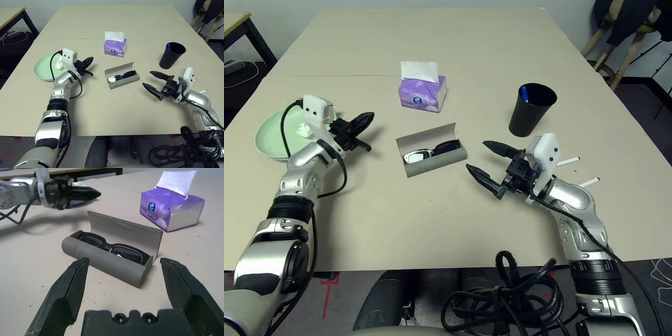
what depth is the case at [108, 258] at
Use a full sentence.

From where the picture was taken, the case at [108, 258] is about 21.0 centimetres away.

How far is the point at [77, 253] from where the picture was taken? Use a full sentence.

In camera coordinates, the point at [77, 253] has a depth of 23.4 centimetres.

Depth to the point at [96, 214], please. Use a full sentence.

The camera's distance to the point at [96, 214] comes out to 26.7 centimetres.

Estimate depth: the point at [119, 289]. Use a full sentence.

As far as I can tell, the point at [119, 289] is 19.5 centimetres from the camera.

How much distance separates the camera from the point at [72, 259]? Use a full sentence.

From where the picture was taken, the point at [72, 259] is about 24.3 centimetres away.

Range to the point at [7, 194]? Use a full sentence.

The depth of the point at [7, 194] is 28.1 centimetres.

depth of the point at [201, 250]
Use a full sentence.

From the viewpoint of this photo, the point at [201, 250] is 26.7 centimetres away.

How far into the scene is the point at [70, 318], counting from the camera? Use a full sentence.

In this image, the depth of the point at [70, 318] is roughly 8.4 centimetres.

